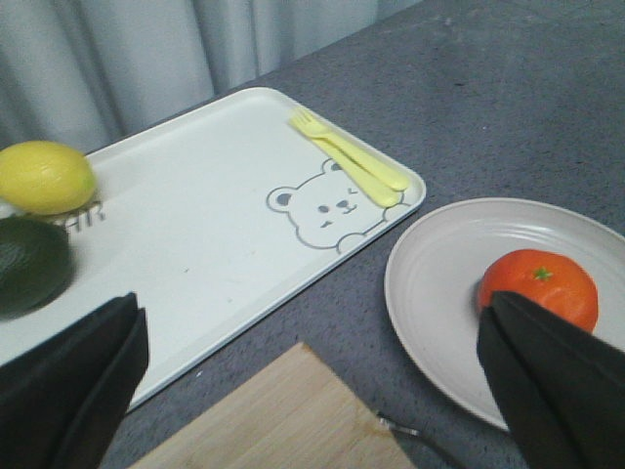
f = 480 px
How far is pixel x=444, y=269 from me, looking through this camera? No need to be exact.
37cm
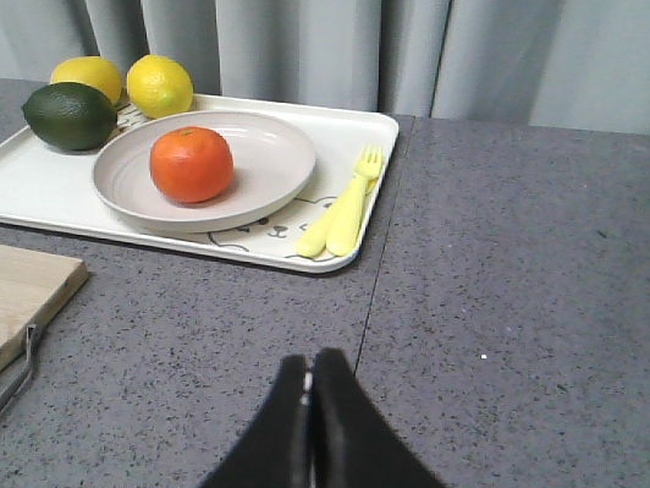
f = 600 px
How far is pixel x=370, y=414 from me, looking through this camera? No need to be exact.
9cm
